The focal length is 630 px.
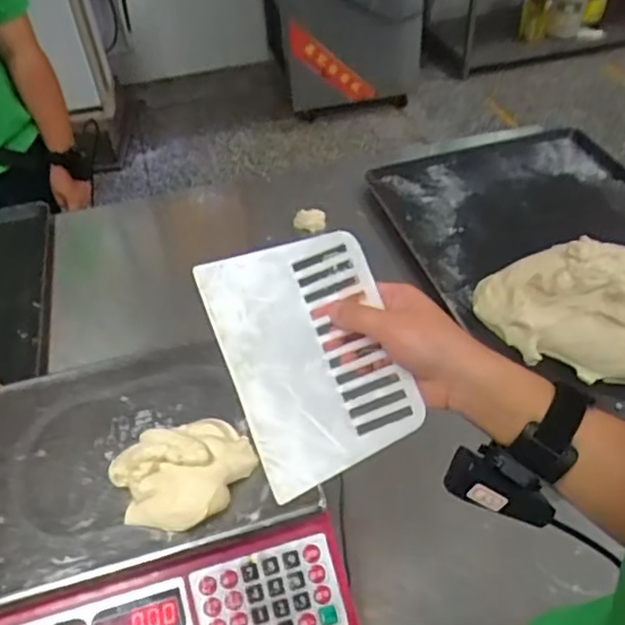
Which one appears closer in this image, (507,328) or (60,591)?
(60,591)

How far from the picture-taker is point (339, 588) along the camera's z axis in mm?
537

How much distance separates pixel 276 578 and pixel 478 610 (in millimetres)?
190

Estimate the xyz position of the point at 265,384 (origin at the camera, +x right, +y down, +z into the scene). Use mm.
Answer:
(-33, 50, 435)

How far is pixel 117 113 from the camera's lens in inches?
94.93

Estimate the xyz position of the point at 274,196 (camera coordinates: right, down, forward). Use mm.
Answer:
(-67, -204, 1104)

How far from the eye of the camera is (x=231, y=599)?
521 millimetres

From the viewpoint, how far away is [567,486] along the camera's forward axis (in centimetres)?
39.7

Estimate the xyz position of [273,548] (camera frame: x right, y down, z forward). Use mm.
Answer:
(-33, 200, 533)

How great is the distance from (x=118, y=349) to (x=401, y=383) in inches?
19.94

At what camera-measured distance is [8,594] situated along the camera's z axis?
48.4cm

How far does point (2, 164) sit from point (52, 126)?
130 mm

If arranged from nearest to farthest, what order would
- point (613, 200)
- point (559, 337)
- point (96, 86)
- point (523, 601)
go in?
point (523, 601) < point (559, 337) < point (613, 200) < point (96, 86)

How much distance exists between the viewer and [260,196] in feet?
3.622

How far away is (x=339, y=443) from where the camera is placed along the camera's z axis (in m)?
0.427

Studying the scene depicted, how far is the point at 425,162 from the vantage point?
3.523 ft

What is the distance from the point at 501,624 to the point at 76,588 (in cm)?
36.4

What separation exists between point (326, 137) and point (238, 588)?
7.915ft

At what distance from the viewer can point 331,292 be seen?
0.440 meters

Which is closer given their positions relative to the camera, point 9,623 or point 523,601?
point 9,623

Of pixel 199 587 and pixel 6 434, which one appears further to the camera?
pixel 6 434

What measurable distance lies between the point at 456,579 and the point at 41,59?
1.062 m

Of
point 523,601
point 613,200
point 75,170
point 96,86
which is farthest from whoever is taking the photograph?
point 96,86
